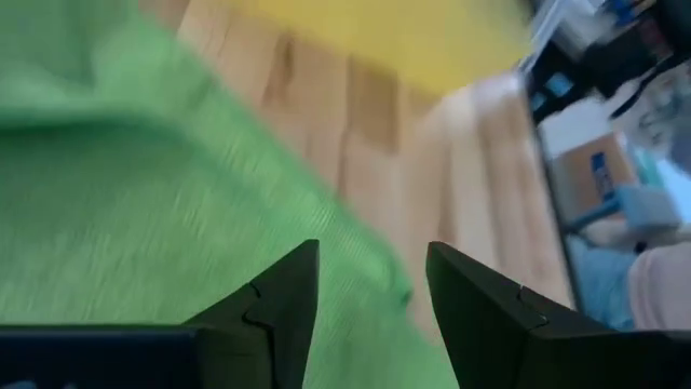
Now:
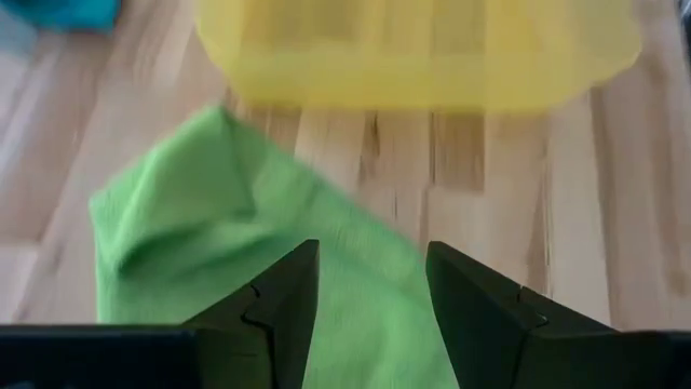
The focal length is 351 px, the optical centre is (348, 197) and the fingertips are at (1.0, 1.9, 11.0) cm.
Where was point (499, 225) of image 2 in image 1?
[413, 192]
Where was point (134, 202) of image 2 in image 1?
out of view
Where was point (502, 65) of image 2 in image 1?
[425, 26]
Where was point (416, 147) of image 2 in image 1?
[333, 88]
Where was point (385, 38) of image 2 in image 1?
out of view
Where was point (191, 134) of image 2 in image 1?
out of view
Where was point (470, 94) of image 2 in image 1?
[390, 50]
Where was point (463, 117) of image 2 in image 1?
[379, 75]
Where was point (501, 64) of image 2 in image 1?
[424, 24]
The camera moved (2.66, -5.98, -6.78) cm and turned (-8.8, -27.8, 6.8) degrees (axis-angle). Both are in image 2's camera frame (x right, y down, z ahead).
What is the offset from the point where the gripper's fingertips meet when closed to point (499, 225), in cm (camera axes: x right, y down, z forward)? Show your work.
Match in image 1: (413, 192)
Lens distortion: small
Without the rotation = (413, 192) rotated by (8.8, 27.8, -6.8) degrees = (623, 106)
Shift in x = 623 - 499 = 124 px
Pixels from centre = 623 - 348 = 275 px
Depth = (focal length × move right - pixels from centre × move ahead) / shift = (351 × 2.66 - 275 × (-6.78)) / 124 = (933.66 - (-1864.5)) / 124 = 2798.16 / 124 = 22.6 cm
Right of the camera = (x - centre x) × depth / focal length = (499 - 348) × 22.6 / 351 = 9.7 cm
Down from the camera = (y - centre y) × depth / focal length = (225 - 197) × 22.6 / 351 = 1.8 cm
From the fingertips = (right, down, depth) - fingertips = (9.7, 1.8, 22.6) - (1.0, 1.9, 11.0) = (8.7, -0.1, 11.6) cm
Would the fingertips close on that exact spot? no
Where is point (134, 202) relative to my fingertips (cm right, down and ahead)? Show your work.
Match in image 1: out of view, so can't triangulate
Estimated depth ≈ 19.5 cm
Right of the camera = (x - centre x) × depth / focal length = (134 - 348) × 19.5 / 351 = -11.9 cm
Down from the camera = (y - centre y) × depth / focal length = (202 - 197) × 19.5 / 351 = 0.3 cm
From the fingertips = (right, down, depth) - fingertips = (-11.9, 0.3, 19.5) - (1.0, 1.9, 11.0) = (-12.9, -1.6, 8.5) cm
Would the fingertips close on that exact spot? no
